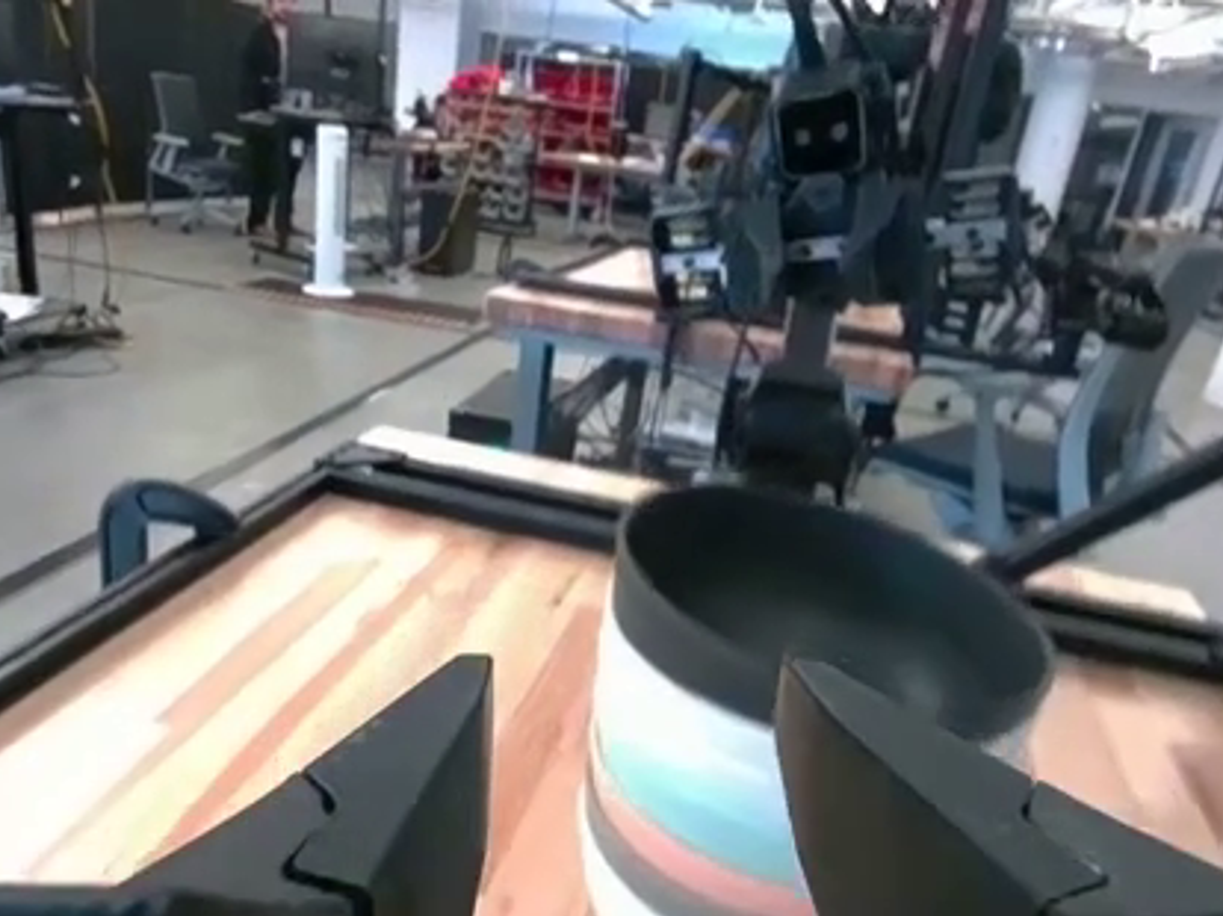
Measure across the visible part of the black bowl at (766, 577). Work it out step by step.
True size ≈ 14.3 cm
Opposite edges: (616, 580), (1052, 661)
Size in the image = √((1052 - 616)² + (661 - 580)²) = 443 px
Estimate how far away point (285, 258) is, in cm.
577.6
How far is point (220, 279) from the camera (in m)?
5.324
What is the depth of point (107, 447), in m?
3.189
